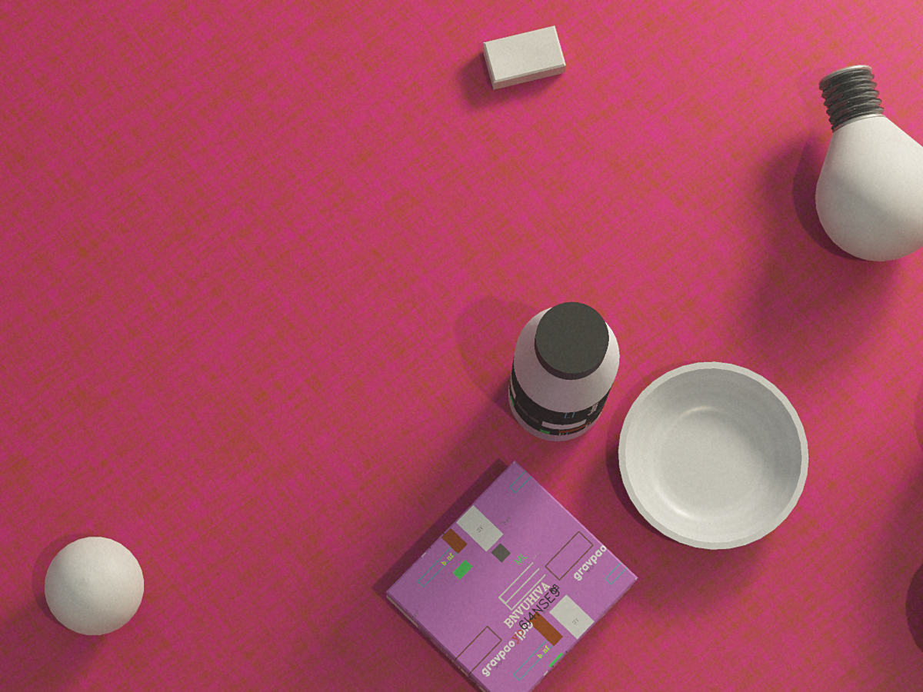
(1) The bulb at 868,173 — depth? Roughly is fine. Use a full sentence.
Solution: Relative to the camera, the bulb at 868,173 sits at a depth of 1007 mm.
(2) What's the camera's distance to the box at 511,585? Roughly is fine. Use a full sentence.
Solution: From the lens, the box at 511,585 is about 995 mm away.
(3) How far is the bottle at 562,371 from where the picture was taken? Roughly is fine. Use a full sentence.
Solution: The distance between the lens and the bottle at 562,371 is 925 mm.
(4) How far away from the viewer does the block at 524,58 sit? Roughly is fine. Use a full sentence.
Solution: The block at 524,58 lies at roughly 1063 mm from the camera.
(5) How far off is the surface at 908,216 from whoever took this picture? Roughly is fine. Use a full sentence.
Solution: The picture puts the surface at 908,216 at a depth of 1006 mm.
(6) Camera distance of the surface at 347,416? Roughly is fine. Use a full sentence.
Solution: In this image, the depth of the surface at 347,416 is roughly 1036 mm.
(7) what is distance of the surface at 829,146 to the camera
Roughly is fine. Use a full sentence.
Solution: The range from the camera to the surface at 829,146 is 1035 mm.
